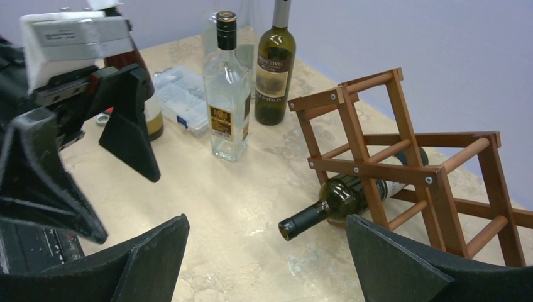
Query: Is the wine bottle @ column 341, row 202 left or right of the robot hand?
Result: right
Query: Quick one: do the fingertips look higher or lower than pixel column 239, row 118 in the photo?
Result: lower
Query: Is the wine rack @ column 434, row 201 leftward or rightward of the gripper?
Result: right
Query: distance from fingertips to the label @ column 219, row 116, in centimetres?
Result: approx. 35.7 centimetres
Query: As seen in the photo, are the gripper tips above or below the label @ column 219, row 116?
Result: below
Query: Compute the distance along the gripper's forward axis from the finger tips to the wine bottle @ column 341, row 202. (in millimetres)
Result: approx. 167 millimetres
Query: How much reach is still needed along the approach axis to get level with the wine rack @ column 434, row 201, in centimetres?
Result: approx. 9.8 centimetres
